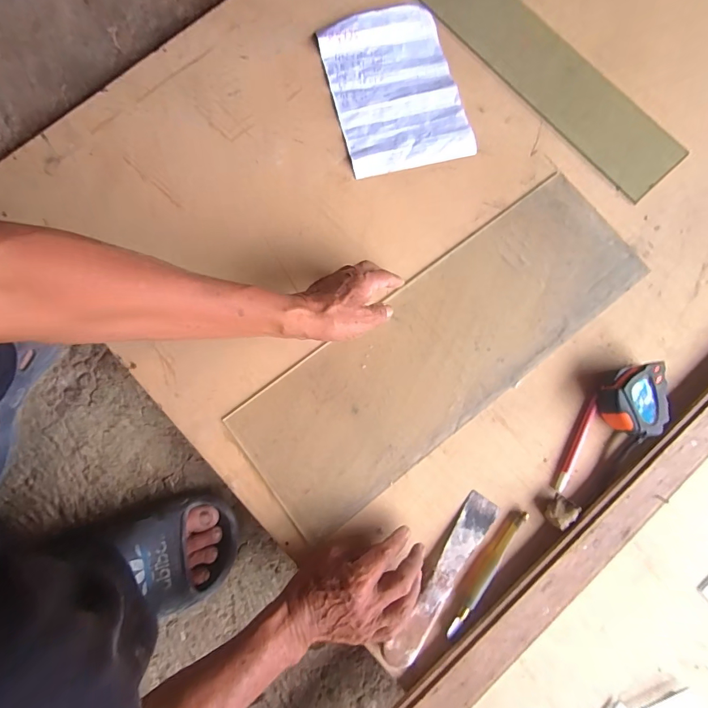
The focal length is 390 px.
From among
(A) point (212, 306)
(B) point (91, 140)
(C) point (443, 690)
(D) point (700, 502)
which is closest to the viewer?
(A) point (212, 306)

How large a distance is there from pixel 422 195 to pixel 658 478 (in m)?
0.46

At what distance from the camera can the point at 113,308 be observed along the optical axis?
0.960ft

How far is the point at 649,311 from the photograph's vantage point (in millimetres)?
517

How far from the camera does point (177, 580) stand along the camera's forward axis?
44.0 centimetres

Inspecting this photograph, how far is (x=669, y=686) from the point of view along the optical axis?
0.43 m

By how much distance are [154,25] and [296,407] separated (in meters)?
0.65

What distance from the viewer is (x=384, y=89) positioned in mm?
557

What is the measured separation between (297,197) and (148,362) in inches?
11.34

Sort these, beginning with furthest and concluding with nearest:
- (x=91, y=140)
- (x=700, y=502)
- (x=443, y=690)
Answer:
(x=91, y=140), (x=700, y=502), (x=443, y=690)

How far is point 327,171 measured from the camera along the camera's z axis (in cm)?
53.1

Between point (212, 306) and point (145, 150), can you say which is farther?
point (145, 150)

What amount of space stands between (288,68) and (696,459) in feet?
2.41

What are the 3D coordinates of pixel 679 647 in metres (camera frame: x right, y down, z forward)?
(0.372, 0.334, 0.442)

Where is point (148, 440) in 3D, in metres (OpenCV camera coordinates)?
(-0.268, 0.113, 0.506)

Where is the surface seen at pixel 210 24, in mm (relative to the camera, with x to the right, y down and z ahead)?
(-210, -483, 567)

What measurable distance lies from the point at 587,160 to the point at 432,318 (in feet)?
1.07

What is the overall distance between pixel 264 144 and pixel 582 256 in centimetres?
45.9

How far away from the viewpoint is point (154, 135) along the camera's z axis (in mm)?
535

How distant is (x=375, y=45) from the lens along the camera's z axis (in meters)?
0.56

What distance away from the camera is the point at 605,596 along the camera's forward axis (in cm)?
44.7

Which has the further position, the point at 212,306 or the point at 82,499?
the point at 82,499

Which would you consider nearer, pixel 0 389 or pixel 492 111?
pixel 0 389
